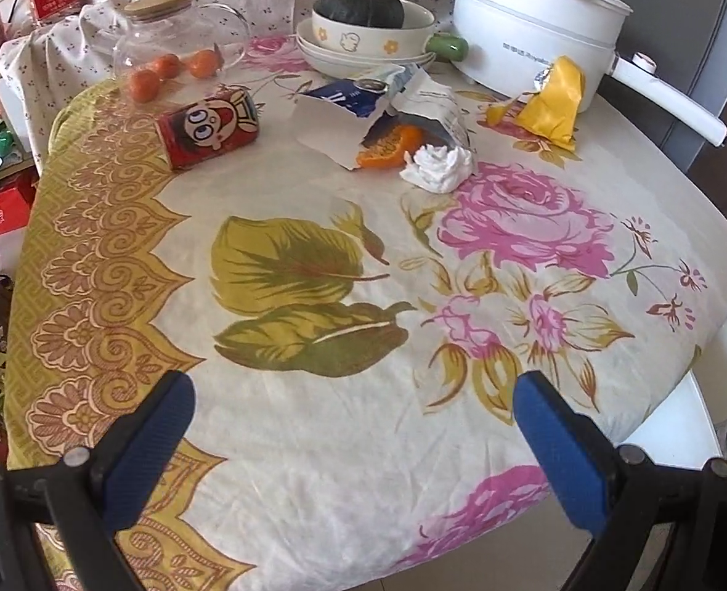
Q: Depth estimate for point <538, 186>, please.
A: ~31.3 cm.
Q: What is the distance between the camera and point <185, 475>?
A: ~16.8 cm.
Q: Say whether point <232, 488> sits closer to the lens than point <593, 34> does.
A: Yep.
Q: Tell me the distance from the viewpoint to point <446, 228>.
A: ~27.6 cm.
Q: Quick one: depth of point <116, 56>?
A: ~29.3 cm.
